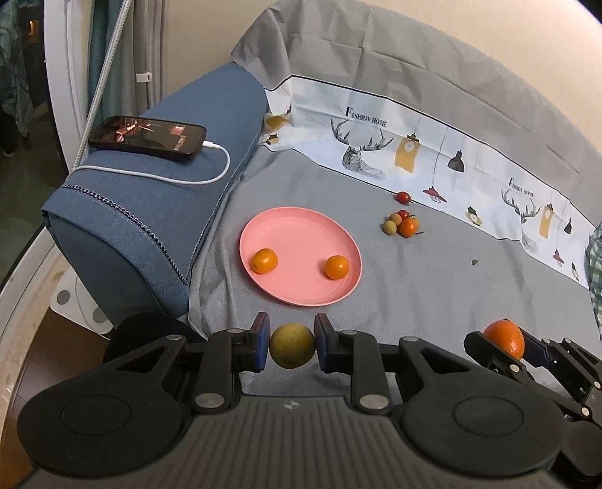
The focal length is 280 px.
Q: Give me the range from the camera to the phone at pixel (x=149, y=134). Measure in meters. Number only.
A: 0.314
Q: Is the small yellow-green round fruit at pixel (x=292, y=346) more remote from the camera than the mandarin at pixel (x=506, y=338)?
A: no
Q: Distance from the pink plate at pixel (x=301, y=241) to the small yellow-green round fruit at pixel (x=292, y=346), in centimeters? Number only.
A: 35.8
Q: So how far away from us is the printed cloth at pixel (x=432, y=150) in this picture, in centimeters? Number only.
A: 72.5
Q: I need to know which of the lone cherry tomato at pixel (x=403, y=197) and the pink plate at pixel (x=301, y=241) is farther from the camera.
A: lone cherry tomato
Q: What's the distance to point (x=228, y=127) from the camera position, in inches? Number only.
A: 17.6
